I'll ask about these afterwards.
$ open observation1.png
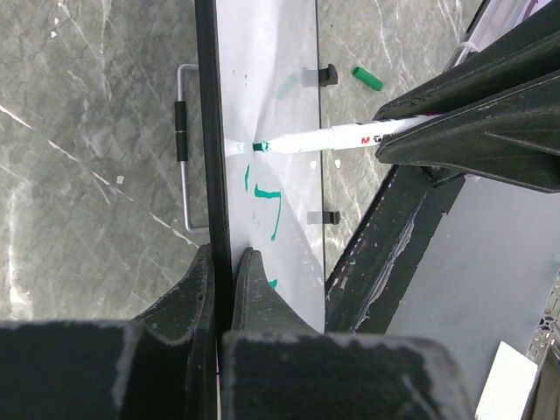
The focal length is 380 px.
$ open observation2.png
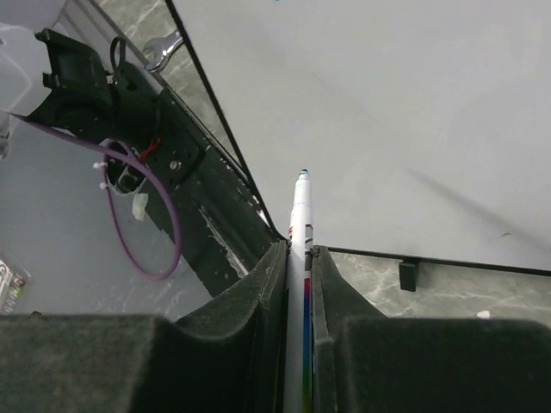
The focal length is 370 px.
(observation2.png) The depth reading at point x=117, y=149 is 0.514m.
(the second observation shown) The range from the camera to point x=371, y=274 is 0.338m.
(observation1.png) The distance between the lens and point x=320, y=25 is 0.419m.
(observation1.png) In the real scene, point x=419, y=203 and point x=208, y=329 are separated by 0.497m, point to point.
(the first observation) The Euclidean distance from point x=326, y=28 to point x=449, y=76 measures 0.315m.
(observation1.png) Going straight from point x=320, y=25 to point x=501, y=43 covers 0.315m.
